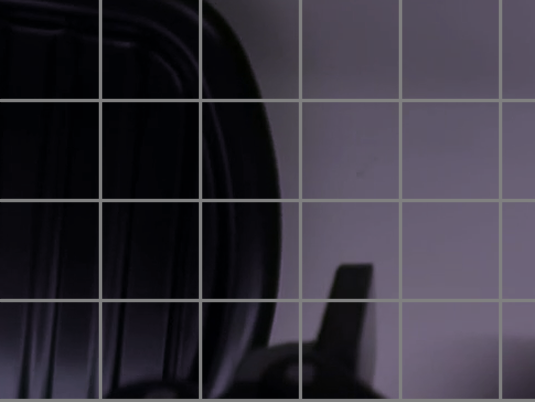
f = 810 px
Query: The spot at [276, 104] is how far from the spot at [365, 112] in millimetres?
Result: 27mm
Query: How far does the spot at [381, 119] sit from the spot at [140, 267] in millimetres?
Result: 82mm
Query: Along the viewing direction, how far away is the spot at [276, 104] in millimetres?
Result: 242mm
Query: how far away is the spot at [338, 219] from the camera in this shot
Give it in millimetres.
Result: 249mm
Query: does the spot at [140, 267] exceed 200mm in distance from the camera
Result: yes
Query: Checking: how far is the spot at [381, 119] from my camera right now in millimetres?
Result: 247mm
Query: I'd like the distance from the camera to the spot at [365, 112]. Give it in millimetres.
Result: 246mm
